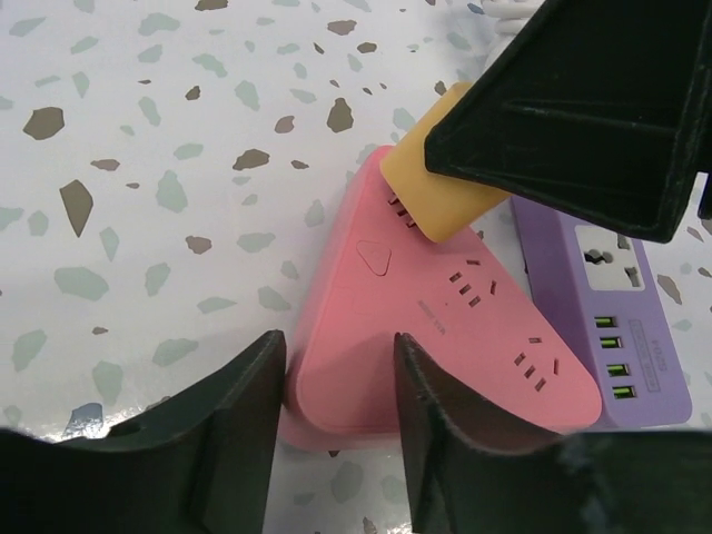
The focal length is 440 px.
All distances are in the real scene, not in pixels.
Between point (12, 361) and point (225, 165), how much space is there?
11.7cm

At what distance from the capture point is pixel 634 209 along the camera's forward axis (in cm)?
10.1

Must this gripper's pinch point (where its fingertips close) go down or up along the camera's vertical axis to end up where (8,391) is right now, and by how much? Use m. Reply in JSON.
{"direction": "down", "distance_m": 0.018}

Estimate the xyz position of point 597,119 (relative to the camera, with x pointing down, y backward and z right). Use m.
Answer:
(-0.037, -0.106, 0.058)

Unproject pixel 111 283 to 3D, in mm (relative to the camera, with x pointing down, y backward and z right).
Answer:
(5, -176, -103)

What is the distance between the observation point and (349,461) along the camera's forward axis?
0.573 feet

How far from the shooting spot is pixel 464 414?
8.0cm

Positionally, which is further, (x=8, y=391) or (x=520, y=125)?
(x=8, y=391)

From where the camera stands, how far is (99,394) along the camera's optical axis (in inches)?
6.29

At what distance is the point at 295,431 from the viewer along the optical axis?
0.440 ft

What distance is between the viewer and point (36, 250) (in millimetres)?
172

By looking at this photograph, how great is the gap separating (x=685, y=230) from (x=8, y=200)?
0.374 meters

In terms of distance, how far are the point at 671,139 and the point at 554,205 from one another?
1.15 inches

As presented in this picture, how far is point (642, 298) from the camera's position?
0.207 metres

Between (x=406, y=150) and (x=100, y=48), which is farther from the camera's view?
(x=100, y=48)

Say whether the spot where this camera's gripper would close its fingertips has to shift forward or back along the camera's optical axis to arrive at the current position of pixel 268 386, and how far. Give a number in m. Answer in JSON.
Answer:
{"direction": "back", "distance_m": 0.038}

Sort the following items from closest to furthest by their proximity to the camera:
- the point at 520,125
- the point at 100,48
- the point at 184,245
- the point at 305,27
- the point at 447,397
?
the point at 447,397 < the point at 520,125 < the point at 184,245 < the point at 100,48 < the point at 305,27

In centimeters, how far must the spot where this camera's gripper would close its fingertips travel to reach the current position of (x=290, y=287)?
5.6

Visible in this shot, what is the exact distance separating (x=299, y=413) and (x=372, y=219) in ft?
0.261

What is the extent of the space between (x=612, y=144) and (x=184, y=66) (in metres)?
0.210

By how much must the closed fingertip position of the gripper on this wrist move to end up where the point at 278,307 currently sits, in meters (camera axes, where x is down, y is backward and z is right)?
(-0.008, -0.042, -0.029)

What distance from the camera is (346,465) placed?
174 mm

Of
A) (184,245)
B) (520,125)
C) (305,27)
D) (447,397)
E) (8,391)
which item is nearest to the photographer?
(447,397)

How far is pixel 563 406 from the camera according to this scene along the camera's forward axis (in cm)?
16.9

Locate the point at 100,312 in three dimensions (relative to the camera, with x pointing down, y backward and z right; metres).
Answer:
(0.016, -0.170, -0.104)

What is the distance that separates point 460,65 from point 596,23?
201mm

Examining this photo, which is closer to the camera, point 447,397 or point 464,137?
point 447,397
